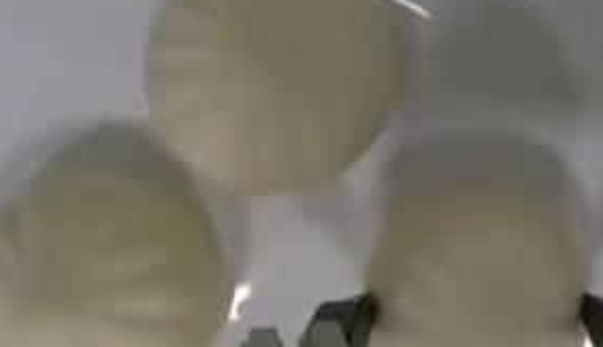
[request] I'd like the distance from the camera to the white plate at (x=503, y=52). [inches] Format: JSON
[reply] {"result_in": 9.1}
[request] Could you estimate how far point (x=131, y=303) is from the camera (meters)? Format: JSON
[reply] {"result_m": 0.235}
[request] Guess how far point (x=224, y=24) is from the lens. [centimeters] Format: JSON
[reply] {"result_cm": 22.9}
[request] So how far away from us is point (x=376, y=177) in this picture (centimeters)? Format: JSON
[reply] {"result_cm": 24.4}
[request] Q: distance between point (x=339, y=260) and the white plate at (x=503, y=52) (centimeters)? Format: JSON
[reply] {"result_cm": 9.5}
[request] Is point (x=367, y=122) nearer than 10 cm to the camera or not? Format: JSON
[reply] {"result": false}
